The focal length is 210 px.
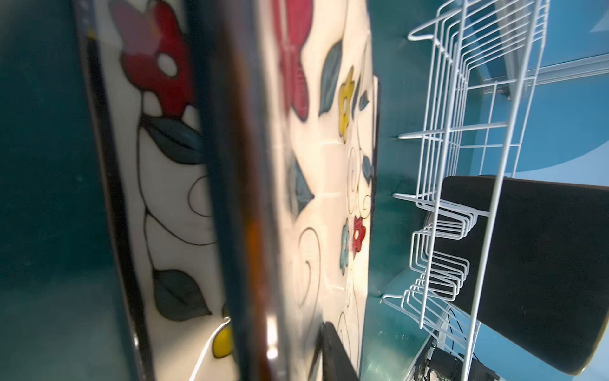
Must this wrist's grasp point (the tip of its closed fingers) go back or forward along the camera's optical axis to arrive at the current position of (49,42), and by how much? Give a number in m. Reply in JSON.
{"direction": "back", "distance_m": 0.017}

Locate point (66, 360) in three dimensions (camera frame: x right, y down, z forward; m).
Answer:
(-0.103, 0.061, 0.093)

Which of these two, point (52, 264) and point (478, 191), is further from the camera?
point (478, 191)

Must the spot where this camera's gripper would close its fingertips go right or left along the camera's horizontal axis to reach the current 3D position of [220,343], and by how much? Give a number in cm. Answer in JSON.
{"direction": "left", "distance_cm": 4.8}

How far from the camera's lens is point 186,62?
0.098 meters

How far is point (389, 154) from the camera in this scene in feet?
0.905

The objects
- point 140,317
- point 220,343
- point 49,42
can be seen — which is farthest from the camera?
point 220,343

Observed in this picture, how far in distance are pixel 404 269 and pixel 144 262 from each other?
0.396m

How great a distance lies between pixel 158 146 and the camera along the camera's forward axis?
0.100 meters

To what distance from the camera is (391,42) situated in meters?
0.233

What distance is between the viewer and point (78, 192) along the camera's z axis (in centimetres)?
8.8

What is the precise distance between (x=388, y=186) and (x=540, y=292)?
222mm

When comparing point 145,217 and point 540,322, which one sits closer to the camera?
point 145,217

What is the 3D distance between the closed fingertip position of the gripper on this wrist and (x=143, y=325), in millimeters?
80

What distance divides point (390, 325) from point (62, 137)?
45.6 centimetres

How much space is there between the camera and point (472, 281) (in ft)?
1.088

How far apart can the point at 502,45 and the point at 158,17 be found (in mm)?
525

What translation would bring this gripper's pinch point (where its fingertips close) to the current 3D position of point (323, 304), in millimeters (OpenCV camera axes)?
(16, 4, 40)

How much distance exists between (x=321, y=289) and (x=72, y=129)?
13.9 cm

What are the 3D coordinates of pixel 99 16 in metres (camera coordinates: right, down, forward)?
(-0.077, -0.070, 0.083)

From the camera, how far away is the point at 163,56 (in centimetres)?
9.4

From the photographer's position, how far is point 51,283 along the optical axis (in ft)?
0.283

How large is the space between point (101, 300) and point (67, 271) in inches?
0.72

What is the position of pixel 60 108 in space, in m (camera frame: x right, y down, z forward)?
(-0.091, -0.037, 0.081)

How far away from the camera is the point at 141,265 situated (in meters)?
0.104

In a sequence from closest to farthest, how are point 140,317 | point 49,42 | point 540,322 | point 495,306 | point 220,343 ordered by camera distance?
point 49,42
point 140,317
point 220,343
point 540,322
point 495,306

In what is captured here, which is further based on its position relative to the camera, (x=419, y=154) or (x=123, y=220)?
(x=419, y=154)
